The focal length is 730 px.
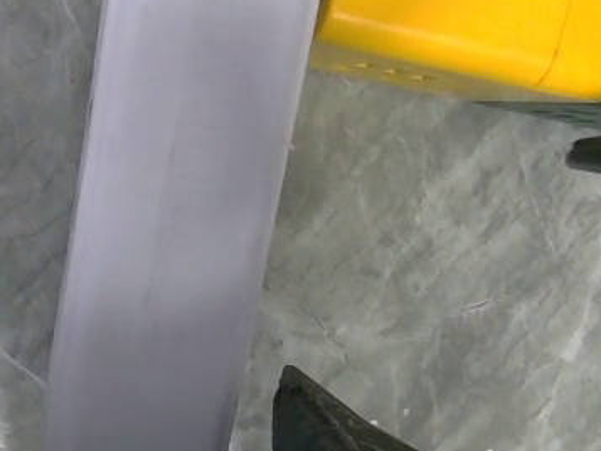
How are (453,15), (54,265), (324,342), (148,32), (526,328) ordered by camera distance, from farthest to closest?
(526,328) > (324,342) > (54,265) > (453,15) > (148,32)

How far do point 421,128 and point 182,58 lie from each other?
11.9 centimetres

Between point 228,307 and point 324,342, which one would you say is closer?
point 228,307

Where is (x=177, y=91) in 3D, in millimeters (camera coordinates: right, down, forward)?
(-18, -19, 104)

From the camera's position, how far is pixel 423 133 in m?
0.21

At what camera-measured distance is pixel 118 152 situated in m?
0.10

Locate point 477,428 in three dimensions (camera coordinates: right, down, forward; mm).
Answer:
(54, 64, 239)

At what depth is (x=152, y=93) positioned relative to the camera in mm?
102

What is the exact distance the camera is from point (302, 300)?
207 mm

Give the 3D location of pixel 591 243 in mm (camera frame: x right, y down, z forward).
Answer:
(86, 6, 241)

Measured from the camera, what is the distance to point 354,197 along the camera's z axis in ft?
0.68

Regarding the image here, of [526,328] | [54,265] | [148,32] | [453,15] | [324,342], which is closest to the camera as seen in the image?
[148,32]

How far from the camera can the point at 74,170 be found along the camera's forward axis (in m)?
0.18

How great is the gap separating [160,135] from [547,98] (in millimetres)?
90

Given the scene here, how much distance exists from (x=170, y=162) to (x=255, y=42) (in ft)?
0.07

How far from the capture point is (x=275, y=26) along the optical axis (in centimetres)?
10.7

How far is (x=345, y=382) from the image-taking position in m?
0.22

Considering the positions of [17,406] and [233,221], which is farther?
[17,406]

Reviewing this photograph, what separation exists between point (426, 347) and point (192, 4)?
0.492ft

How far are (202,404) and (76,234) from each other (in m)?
0.03

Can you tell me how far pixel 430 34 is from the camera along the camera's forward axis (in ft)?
0.45

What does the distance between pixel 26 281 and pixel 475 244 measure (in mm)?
129

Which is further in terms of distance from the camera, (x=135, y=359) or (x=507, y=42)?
(x=507, y=42)
